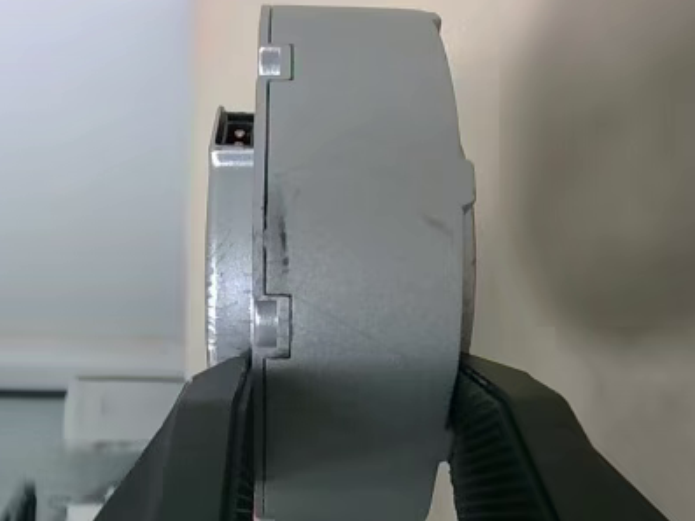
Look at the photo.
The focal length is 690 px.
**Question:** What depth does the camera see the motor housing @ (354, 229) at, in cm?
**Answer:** 9.0 cm

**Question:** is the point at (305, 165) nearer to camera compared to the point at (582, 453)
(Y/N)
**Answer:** N

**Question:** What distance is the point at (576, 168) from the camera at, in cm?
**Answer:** 16.9 cm

